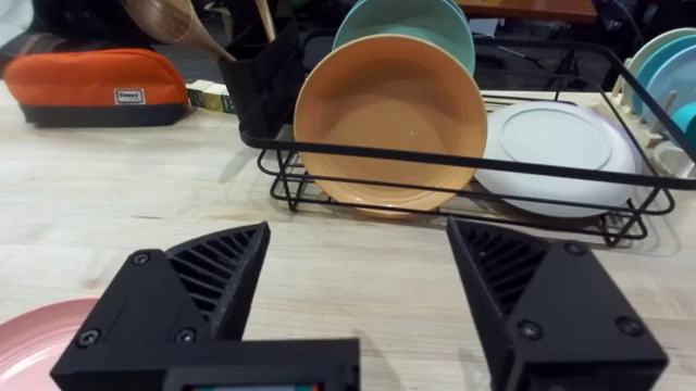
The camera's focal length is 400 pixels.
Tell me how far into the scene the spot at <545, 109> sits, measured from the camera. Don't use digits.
forty-six centimetres
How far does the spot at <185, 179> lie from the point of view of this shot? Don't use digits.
forty-seven centimetres
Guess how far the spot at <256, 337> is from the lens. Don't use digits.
thirty-one centimetres
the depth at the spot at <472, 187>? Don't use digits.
forty-five centimetres
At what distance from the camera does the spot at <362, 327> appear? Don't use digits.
thirty-two centimetres
